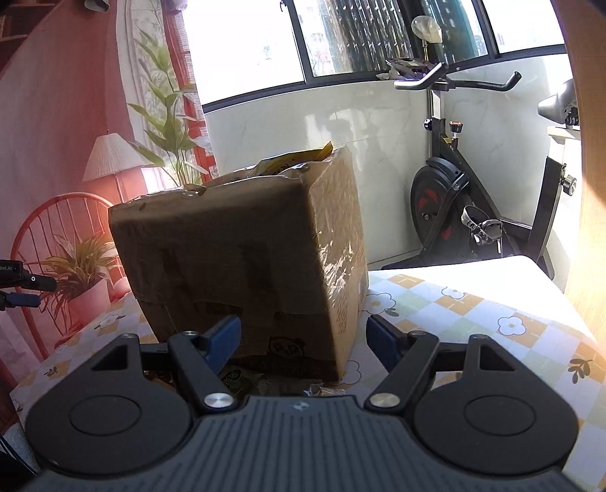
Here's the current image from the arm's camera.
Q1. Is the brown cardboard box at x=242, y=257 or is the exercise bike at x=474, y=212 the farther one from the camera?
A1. exercise bike

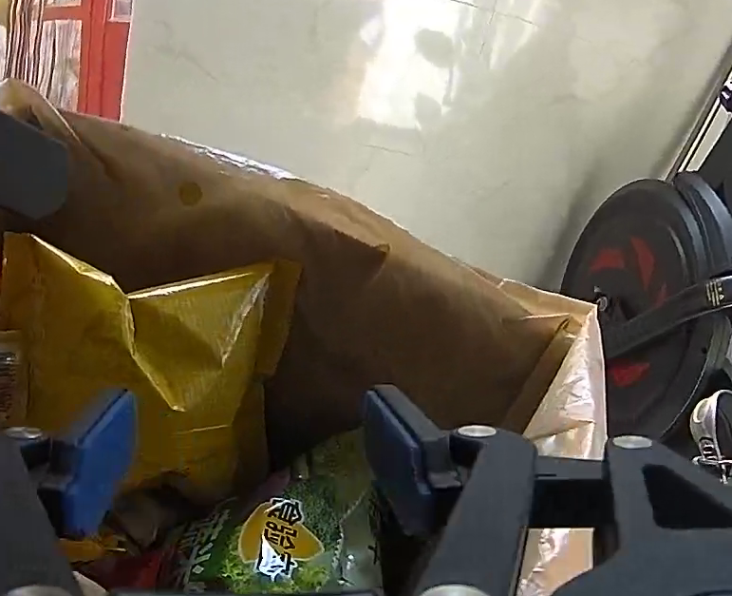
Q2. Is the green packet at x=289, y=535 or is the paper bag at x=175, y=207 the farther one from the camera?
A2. paper bag

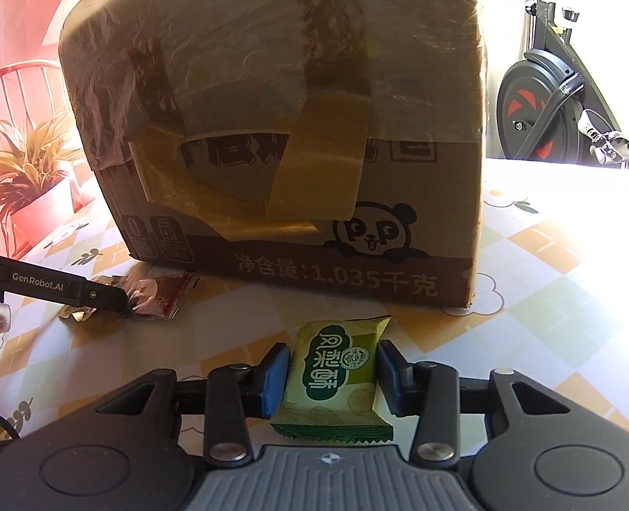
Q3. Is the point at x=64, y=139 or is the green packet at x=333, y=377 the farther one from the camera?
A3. point at x=64, y=139

